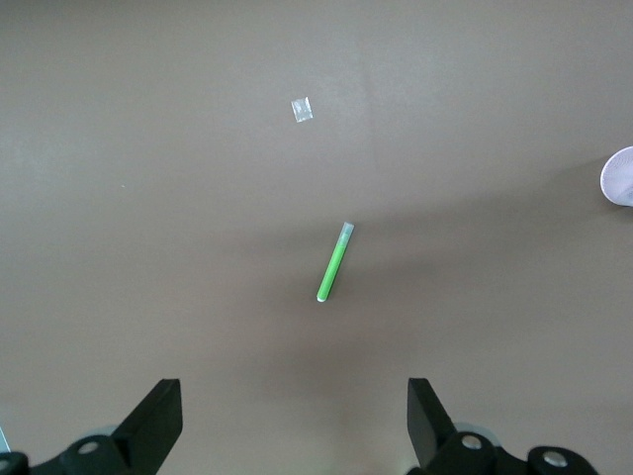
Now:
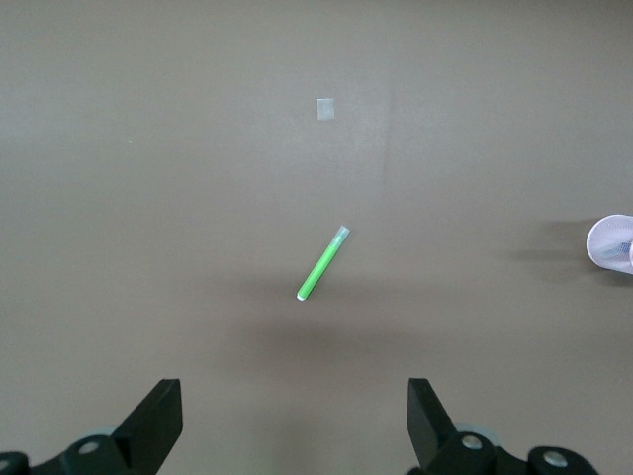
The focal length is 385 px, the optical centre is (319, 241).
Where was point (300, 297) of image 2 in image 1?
[320, 299]
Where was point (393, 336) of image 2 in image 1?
[419, 317]
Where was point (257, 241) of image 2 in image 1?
[267, 255]
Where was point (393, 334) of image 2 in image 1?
[418, 315]
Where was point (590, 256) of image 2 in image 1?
[607, 196]
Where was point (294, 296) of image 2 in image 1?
[314, 299]
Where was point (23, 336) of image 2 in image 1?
[79, 385]
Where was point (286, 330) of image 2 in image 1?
[314, 331]
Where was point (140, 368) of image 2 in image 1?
[190, 392]
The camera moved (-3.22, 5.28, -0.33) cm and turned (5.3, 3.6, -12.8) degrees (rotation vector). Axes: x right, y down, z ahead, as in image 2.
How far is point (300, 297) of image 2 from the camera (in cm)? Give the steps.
Same point in image 1: (320, 299)
Lens distortion: small
With the camera's turn undone = (320, 299) rotated by (-5.3, -3.6, 12.8) degrees = (279, 332)
Disparity in y = 332 − 297 = 35 px
Pixels from centre = 332 − 241 = 91 px
Depth = (focal length × move down − pixels from centre × move ahead) / disparity = (385 × 5.28 − 91 × (-0.33)) / 35 = (2032.8 − (-30.03)) / 35 = 2062.83 / 35 = 58.9 cm
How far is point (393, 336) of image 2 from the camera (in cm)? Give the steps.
Same point in image 1: (419, 317)
Lens distortion: small
With the camera's turn undone = (419, 317) rotated by (-5.3, -3.6, 12.8) degrees = (372, 371)
Disparity in y = 371 − 336 = 35 px
Pixels from centre = 371 − 241 = 130 px
Depth = (focal length × move down − pixels from centre × move ahead) / disparity = (385 × 5.28 − 130 × (-0.33)) / 35 = (2032.8 − (-42.9)) / 35 = 2075.7 / 35 = 59.3 cm
